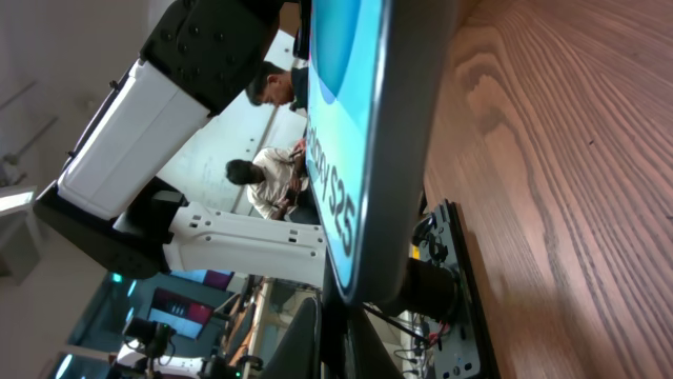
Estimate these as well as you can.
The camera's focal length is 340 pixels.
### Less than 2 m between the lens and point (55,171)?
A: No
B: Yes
A

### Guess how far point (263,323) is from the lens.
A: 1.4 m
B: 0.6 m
A

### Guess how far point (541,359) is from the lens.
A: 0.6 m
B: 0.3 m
B

